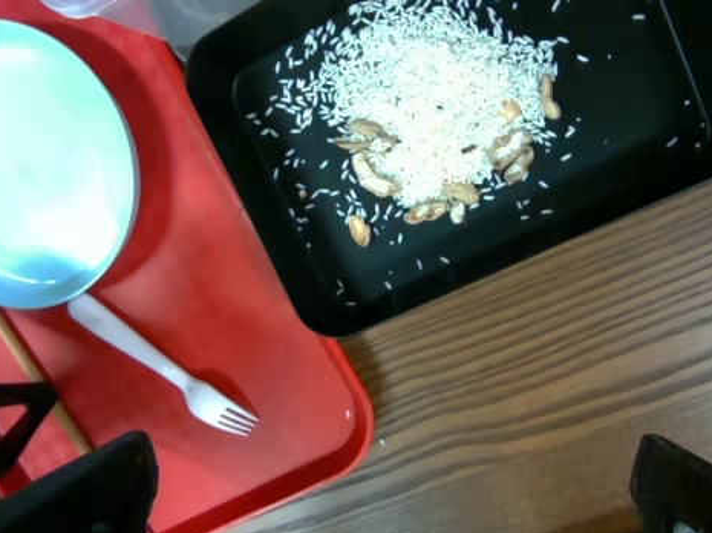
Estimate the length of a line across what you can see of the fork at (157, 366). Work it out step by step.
Actual span: about 15.6 cm
Edges: (69, 302), (248, 433)
Span in the image = sqrt((248 - 69)^2 + (433 - 302)^2) = 222 px
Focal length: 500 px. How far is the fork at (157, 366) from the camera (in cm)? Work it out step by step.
Distance from the camera = focal length * actual span / span in the image = 500 * 15.6 / 222 = 35.1 cm
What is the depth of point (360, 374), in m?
0.334
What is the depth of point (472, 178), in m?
0.298
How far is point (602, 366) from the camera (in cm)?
31.2
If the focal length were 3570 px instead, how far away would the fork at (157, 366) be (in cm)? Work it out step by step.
Distance from the camera = focal length * actual span / span in the image = 3570 * 15.6 / 222 = 250.9 cm
